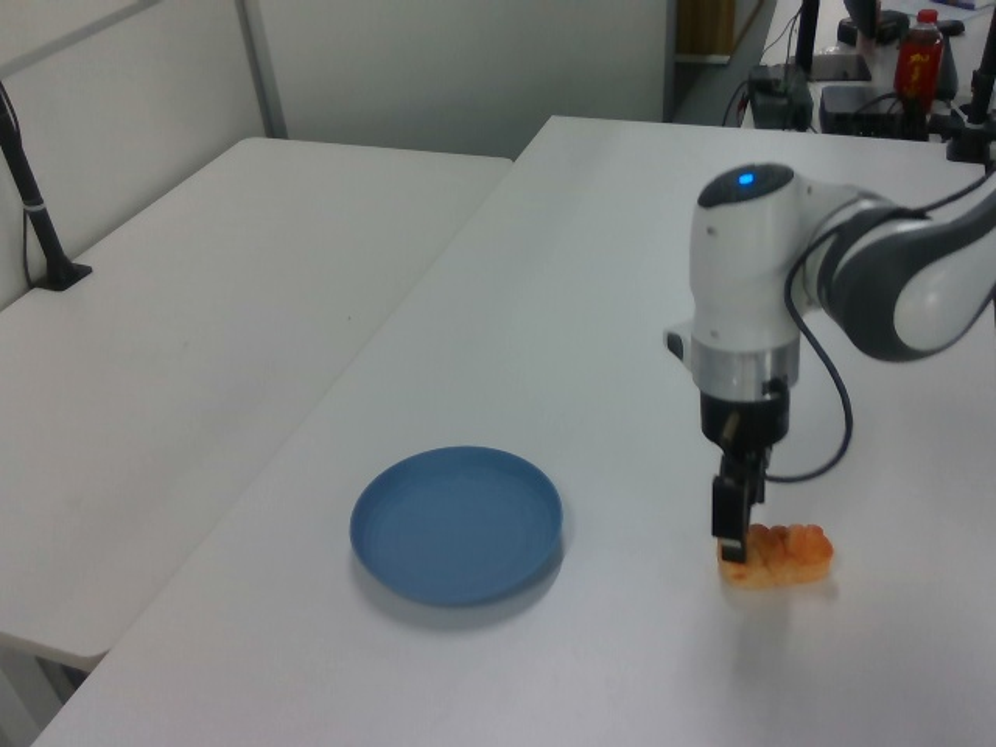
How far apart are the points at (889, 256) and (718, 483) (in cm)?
23.9
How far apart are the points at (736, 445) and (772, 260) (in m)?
0.172
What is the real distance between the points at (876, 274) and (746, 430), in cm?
18.6
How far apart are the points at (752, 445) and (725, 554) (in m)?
0.110
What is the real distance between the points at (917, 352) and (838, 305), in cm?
6.4
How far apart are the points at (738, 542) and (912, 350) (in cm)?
22.8
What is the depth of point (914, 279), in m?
0.648
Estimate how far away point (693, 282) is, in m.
0.758
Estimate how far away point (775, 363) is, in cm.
75.6
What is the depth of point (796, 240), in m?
0.717
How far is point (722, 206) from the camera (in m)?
0.707
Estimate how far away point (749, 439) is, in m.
0.797
